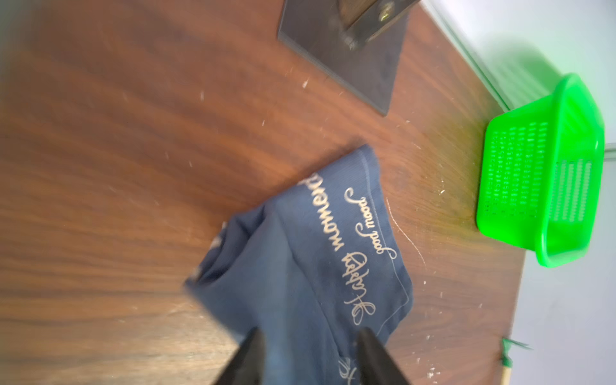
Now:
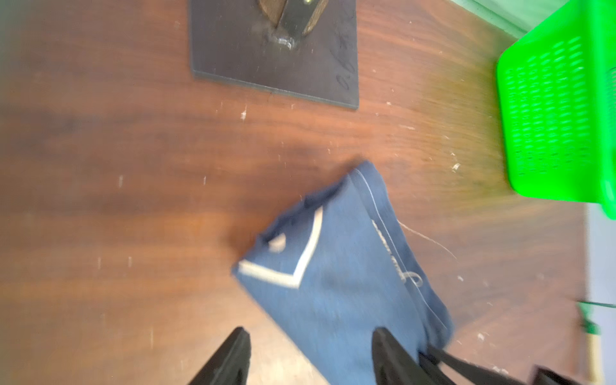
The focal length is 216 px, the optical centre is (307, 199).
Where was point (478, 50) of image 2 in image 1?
[477, 108]
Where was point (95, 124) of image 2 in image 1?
[197, 43]
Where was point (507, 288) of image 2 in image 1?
[455, 306]
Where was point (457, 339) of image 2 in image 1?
[411, 332]
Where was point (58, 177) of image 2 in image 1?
[157, 73]
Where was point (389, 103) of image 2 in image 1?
[408, 121]
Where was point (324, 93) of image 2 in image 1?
[366, 93]
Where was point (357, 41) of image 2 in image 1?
[398, 63]
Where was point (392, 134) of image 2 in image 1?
[404, 146]
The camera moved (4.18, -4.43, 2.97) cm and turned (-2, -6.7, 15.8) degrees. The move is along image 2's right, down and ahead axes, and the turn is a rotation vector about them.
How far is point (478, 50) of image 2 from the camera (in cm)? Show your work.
Same point in image 1: (477, 108)
Lens distortion: small, but non-square pixels can throw off triangulation
Estimated depth ≈ 30.7 cm
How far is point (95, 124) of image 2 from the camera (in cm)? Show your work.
Same point in image 1: (197, 43)
Lens distortion: small, but non-square pixels can throw off triangulation
Estimated depth ≈ 13.1 cm
